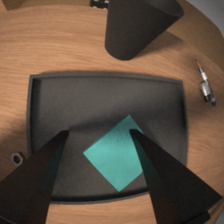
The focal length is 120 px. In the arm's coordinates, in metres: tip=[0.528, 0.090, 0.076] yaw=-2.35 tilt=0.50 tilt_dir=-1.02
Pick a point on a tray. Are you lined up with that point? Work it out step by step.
Tray: pixel (94, 117)
Going straight down, the gripper lands at: (98, 131)
Error right in the image ≈ -0.004 m
Error up in the image ≈ 0.016 m
Image right, in the arm's axes = (cos(yaw), sin(yaw)) = (cos(-2.35), sin(-2.35)) = (-0.703, -0.711)
Image up, in the arm's axes = (-sin(yaw), cos(yaw)) = (0.711, -0.703)
Move = error right × image right + error up × image up = -0.004 × (-0.703, -0.711) + 0.016 × (0.711, -0.703) = (0.014, -0.008) m
Goal = tip + move = (0.528, 0.090) + (0.014, -0.008) = (0.542, 0.082) m
Distance to move = √(0.014² + (-0.008)²) = 0.016 m
Lined up (within 0.02 m)? 0.016 < 0.02, so yes
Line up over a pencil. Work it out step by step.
Pencil: pixel (205, 80)
Going straight down, the gripper lands at: (98, 131)
Error right in the image ≈ 0.219 m
Error up in the image ≈ 0.084 m
Image right, in the arm's axes = (cos(yaw), sin(yaw)) = (cos(-2.35), sin(-2.35)) = (-0.703, -0.711)
Image up, in the arm's axes = (-sin(yaw), cos(yaw)) = (0.711, -0.703)
Move = error right × image right + error up × image up = 0.219 × (-0.703, -0.711) + 0.084 × (0.711, -0.703) = (-0.094, -0.215) m
Goal = tip + move = (0.528, 0.090) + (-0.094, -0.215) = (0.434, -0.125) m
Distance to move = √((-0.094)² + (-0.215)²) = 0.235 m
Lined up before moving (within 0.02 m)? 0.235 ≥ 0.02, so no
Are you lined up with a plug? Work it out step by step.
Plug: pixel (205, 92)
Going straight down, the gripper lands at: (98, 131)
Error right in the image ≈ 0.194 m
Error up in the image ≈ 0.055 m
Image right, in the arm's axes = (cos(yaw), sin(yaw)) = (cos(-2.35), sin(-2.35)) = (-0.703, -0.711)
Image up, in the arm's axes = (-sin(yaw), cos(yaw)) = (0.711, -0.703)
Move = error right × image right + error up × image up = 0.194 × (-0.703, -0.711) + 0.055 × (0.711, -0.703) = (-0.097, -0.177) m
Goal = tip + move = (0.528, 0.090) + (-0.097, -0.177) = (0.431, -0.087) m
Distance to move = √((-0.097)² + (-0.177)²) = 0.202 m
Lined up (within 0.02 m)? 0.202 ≥ 0.02, so no
